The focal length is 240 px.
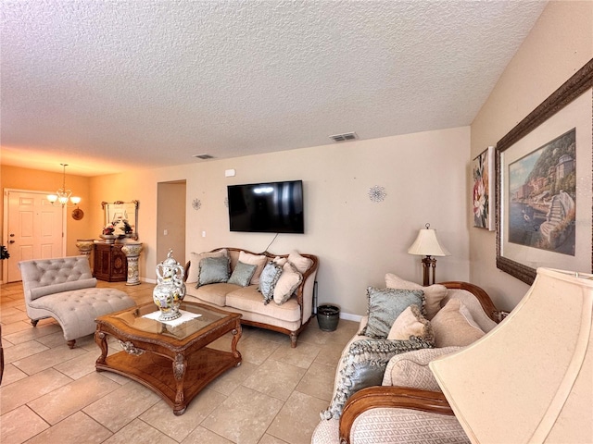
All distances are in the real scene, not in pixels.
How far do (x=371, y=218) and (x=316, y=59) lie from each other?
85.1 inches

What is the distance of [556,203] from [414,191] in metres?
2.00

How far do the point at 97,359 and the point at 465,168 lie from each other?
4.42m

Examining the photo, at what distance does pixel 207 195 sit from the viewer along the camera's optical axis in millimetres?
4598

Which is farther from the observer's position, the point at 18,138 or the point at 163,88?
the point at 18,138

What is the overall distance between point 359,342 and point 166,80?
234cm

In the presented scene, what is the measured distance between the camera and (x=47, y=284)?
123 inches

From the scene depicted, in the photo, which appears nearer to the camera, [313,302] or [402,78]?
[402,78]

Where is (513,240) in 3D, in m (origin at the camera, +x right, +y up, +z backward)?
(1.41, -0.12, -1.55)

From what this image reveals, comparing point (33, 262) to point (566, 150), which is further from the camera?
point (33, 262)

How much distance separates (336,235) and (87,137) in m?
3.72

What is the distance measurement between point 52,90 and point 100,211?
205 inches

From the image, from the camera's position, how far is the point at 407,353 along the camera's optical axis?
104 centimetres

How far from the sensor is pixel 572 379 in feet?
1.44

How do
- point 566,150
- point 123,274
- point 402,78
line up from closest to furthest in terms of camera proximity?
1. point 566,150
2. point 402,78
3. point 123,274

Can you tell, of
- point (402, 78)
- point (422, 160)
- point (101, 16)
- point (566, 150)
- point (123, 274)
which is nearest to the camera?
point (566, 150)

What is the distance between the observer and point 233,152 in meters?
3.95

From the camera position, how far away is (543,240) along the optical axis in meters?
1.21

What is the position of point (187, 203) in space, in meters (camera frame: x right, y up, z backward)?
(-2.20, 0.36, -4.82)

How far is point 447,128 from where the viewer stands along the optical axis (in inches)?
114

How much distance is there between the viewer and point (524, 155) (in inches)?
55.7

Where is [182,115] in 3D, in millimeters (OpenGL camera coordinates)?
(-1238, 1157, -2586)

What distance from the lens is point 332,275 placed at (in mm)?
3537
